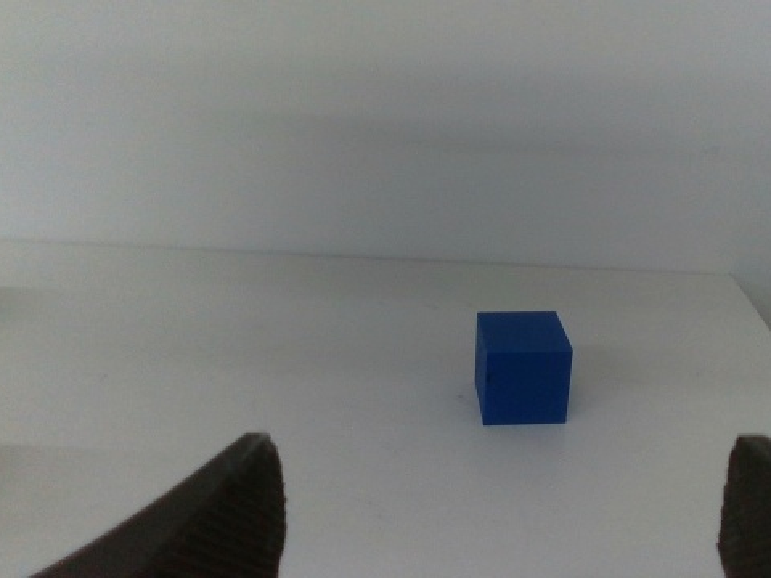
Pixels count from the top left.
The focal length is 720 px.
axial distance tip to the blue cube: 275 millimeters.
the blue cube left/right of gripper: Right.
